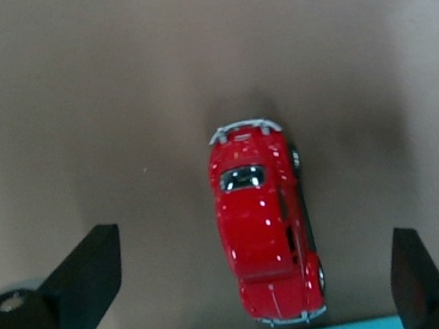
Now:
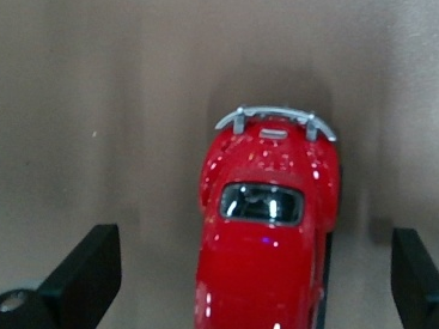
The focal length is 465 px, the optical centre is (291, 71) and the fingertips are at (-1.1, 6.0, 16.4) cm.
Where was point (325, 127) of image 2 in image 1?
[273, 124]
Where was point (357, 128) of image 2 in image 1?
[296, 118]
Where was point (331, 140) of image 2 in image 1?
[278, 130]
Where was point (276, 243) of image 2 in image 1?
[259, 199]
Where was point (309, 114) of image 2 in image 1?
[260, 119]
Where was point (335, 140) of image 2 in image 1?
[281, 130]
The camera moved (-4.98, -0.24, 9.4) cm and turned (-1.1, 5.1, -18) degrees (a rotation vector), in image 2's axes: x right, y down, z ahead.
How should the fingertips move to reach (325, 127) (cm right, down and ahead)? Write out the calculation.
In image 1: (273, 124)
Lens distortion: small
Corrected for the turn = (273, 124) rotated by (1.1, -5.1, 18) degrees = (218, 101)
Shift in x = 218 - 325 = -107 px
Pixels from centre = 218 - 291 = -73 px
Depth = (focal length * move right - pixels from centre * move ahead) / shift = (465 * (-4.98) - (-73) * 9.4) / (-107) = (-2315.7 - (-686.2)) / (-107) = -1629.5 / (-107) = 15.2 cm
Right of the camera = (x - centre x) * depth / focal length = (325 - 291) * 15.2 / 465 = 1.1 cm
Down from the camera = (y - centre y) * depth / focal length = (127 - 71) * 15.2 / 465 = 1.8 cm
Offset = (right, down, depth) - fingertips = (1.1, 1.8, 15.2) - (-1.1, 6.0, 16.4) = (2.2, -4.2, -1.2) cm
Between the fingers? no
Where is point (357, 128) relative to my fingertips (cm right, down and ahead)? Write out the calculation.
In image 1: (296, 118)
Lens distortion: small
Corrected for the turn = (296, 118) rotated by (1.1, -5.1, 18) degrees = (242, 102)
Shift in x = 242 - 357 = -115 px
Pixels from centre = 242 - 291 = -49 px
Depth = (focal length * move right - pixels from centre * move ahead) / shift = (465 * (-4.98) - (-49) * 9.4) / (-115) = (-2315.7 - (-460.6)) / (-115) = -1855.1 / (-115) = 16.1 cm
Right of the camera = (x - centre x) * depth / focal length = (357 - 291) * 16.1 / 465 = 2.3 cm
Down from the camera = (y - centre y) * depth / focal length = (128 - 71) * 16.1 / 465 = 2.0 cm
Offset = (right, down, depth) - fingertips = (2.3, 2.0, 16.1) - (-1.1, 6.0, 16.4) = (3.4, -4.0, -0.3) cm
Between the fingers? no
